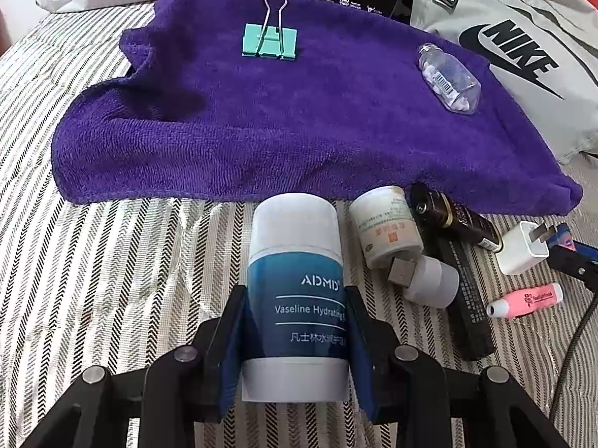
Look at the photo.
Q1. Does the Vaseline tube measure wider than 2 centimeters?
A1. yep

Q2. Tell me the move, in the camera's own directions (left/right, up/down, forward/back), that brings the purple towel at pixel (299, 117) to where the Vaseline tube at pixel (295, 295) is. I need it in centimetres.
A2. left 0.3 centimeters, down 8.5 centimeters and back 9.7 centimeters

